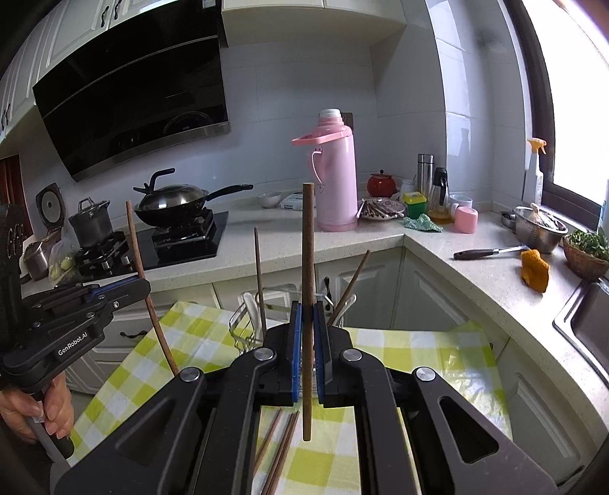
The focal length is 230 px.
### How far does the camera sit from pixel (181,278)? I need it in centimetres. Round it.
56 centimeters.

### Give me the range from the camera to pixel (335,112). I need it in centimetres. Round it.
59 centimeters.

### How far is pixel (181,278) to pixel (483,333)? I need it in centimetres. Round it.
76 centimeters.

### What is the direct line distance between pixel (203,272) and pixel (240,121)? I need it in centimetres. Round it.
76 centimeters.

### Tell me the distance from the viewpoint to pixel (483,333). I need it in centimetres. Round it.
39 centimeters.

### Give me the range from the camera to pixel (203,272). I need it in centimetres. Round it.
57 centimeters.

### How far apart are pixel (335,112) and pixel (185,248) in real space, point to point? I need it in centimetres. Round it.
63 centimeters.

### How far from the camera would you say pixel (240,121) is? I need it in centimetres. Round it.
94 centimeters.

